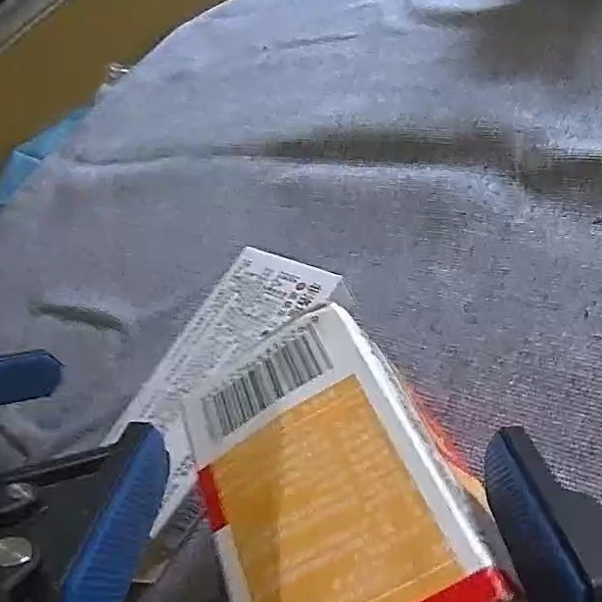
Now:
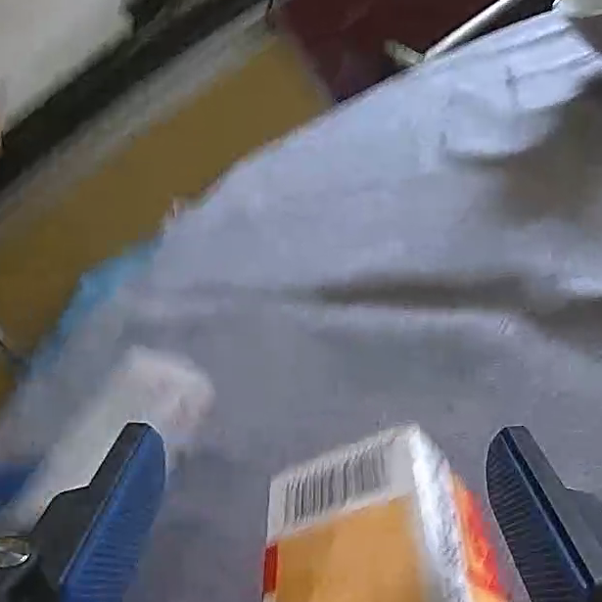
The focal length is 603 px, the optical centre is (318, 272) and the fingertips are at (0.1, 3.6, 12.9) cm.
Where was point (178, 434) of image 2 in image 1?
[122, 302]
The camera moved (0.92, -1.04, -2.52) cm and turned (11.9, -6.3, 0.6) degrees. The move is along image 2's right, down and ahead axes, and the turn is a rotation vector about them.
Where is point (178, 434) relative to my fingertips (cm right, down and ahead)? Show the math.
Same point in image 1: (122, 302)
Lens distortion: small
Corrected for the turn = (122, 302) rotated by (-11.9, 6.3, -0.6) degrees = (189, 430)
Parallax in x = 189 - 178 = 11 px
Pixels from centre = 189 - 318 = -129 px
Depth = (focal length · move right - pixels from centre · move ahead) / parallax = (603 · 0.92 - (-129) · (-2.52)) / 11 = (554.76 - 325.08) / 11 = 229.68 / 11 = 20.9 cm
Right of the camera ≈ -5.1 cm
Down from the camera ≈ 5.9 cm
From the fingertips = (right, down, depth) - fingertips = (-5.1, 5.9, 20.9) - (0.1, 3.6, 12.9) = (-5.2, 2.3, 8.0) cm
Would closing now pinch that exact spot? no
